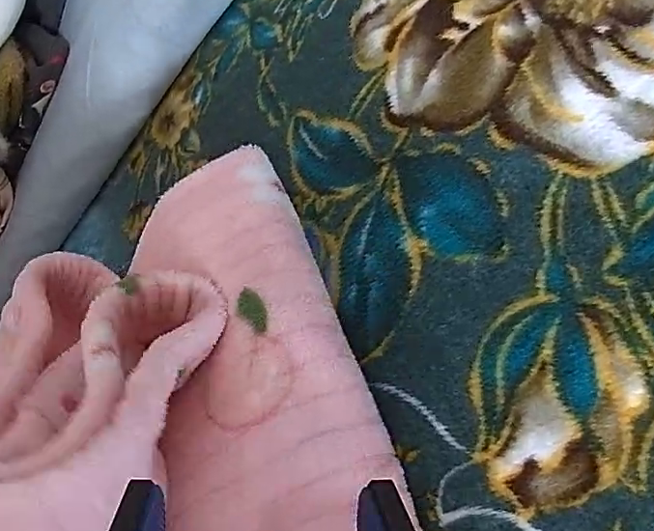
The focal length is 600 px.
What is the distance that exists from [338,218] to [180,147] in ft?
0.468

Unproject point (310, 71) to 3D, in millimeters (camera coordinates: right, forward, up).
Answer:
(-6, 281, 95)

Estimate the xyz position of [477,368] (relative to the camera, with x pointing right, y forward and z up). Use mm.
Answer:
(51, 193, -33)

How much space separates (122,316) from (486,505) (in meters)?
0.144

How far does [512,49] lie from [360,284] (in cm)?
11.0

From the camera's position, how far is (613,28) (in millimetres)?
180

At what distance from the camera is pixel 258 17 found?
0.318 m

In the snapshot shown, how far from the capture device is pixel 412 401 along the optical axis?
0.207 meters

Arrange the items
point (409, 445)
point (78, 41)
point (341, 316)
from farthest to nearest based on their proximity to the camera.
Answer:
point (78, 41), point (341, 316), point (409, 445)

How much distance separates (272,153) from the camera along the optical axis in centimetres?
28.8

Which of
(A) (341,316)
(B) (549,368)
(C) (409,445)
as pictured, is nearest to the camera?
(B) (549,368)

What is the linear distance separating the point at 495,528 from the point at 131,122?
32.0 centimetres

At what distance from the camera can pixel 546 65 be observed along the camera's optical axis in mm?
197

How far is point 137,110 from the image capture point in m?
0.363

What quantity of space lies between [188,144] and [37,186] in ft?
0.467

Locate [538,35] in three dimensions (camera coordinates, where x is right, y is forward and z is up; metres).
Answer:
(0.080, 0.200, 0.087)

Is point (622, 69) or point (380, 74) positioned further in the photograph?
point (380, 74)

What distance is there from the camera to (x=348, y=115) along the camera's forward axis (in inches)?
10.13

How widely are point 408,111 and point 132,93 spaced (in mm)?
201

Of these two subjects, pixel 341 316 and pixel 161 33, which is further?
pixel 161 33

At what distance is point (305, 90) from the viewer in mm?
280

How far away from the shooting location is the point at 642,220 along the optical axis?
166mm

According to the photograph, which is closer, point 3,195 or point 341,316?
point 341,316
